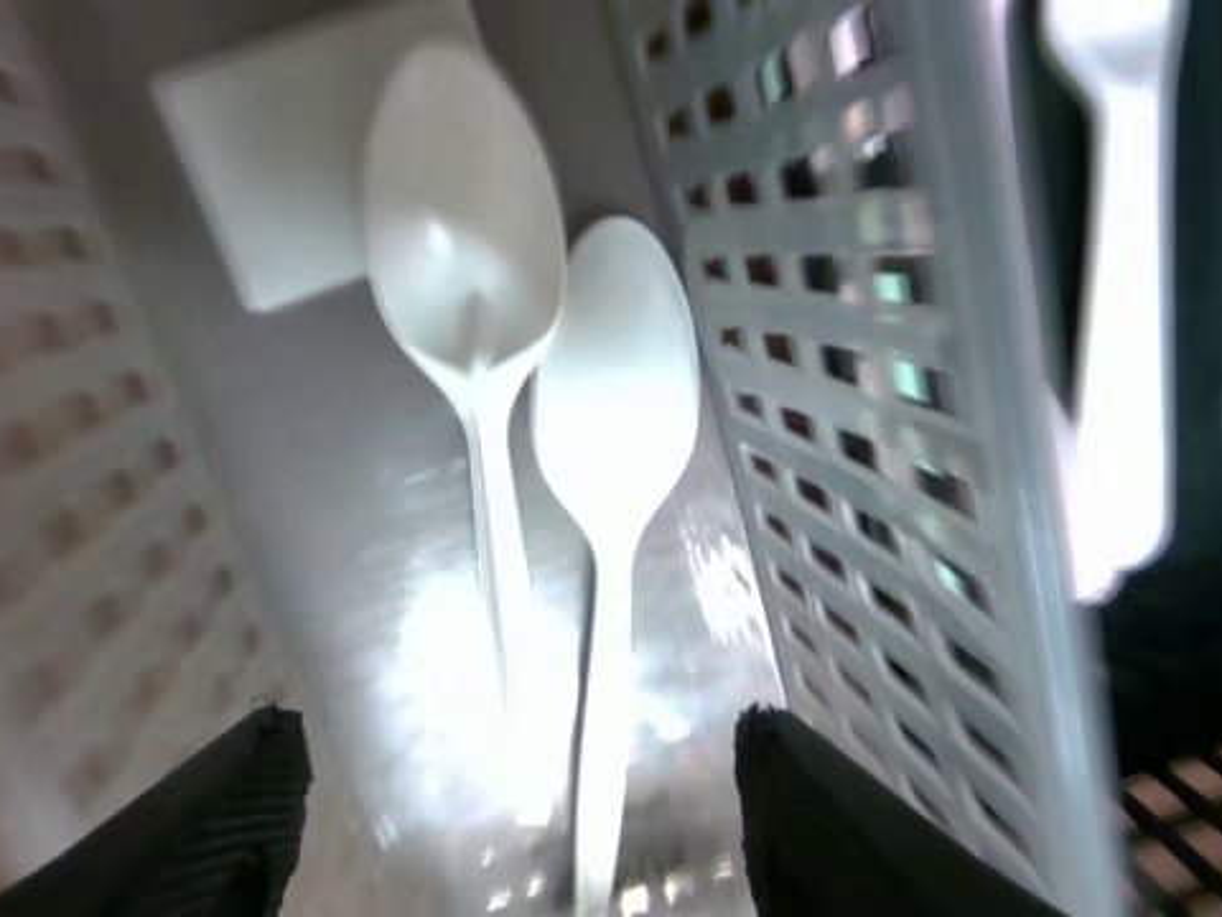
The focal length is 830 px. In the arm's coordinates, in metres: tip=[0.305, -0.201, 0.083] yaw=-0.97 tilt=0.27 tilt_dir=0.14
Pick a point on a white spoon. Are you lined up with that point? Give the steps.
White spoon: pixel (617, 383)
Going straight down, the gripper lands at: (462, 528)
Offset right in the picture ≈ 0.032 m
Offset up in the picture ≈ 0.033 m
Picture right, in the arm's axes = (cos(yaw), sin(yaw)) = (cos(-0.97), sin(-0.97)) = (0.565, -0.825)
Picture up, in the arm's axes = (-sin(yaw), cos(yaw)) = (0.825, 0.565)
Move = offset right × picture right + offset up × picture up = 0.032 × (0.565, -0.825) + 0.033 × (0.825, 0.565) = (0.045, -0.008) m
Target = tip + move = (0.305, -0.201) + (0.045, -0.008) = (0.350, -0.209) m
Length of the move = √(0.045² + (-0.008)²) = 0.046 m
Lined up (within 0.02 m)? 0.046 ≥ 0.02, so no
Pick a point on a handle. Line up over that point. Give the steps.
Handle: pixel (1126, 411)
Going straight down, the gripper lands at: (462, 528)
Offset right in the picture ≈ 0.148 m
Offset up in the picture ≈ 0.026 m
Picture right, in the arm's axes = (cos(yaw), sin(yaw)) = (cos(-0.97), sin(-0.97)) = (0.565, -0.825)
Picture up, in the arm's axes = (-sin(yaw), cos(yaw)) = (0.825, 0.565)
Move = offset right × picture right + offset up × picture up = 0.148 × (0.565, -0.825) + 0.026 × (0.825, 0.565) = (0.105, -0.107) m
Target = tip + move = (0.305, -0.201) + (0.105, -0.107) = (0.410, -0.308) m
Length of the move = √(0.105² + (-0.107)²) = 0.150 m
Already lined up (within 0.02 m)? 0.150 ≥ 0.02, so no
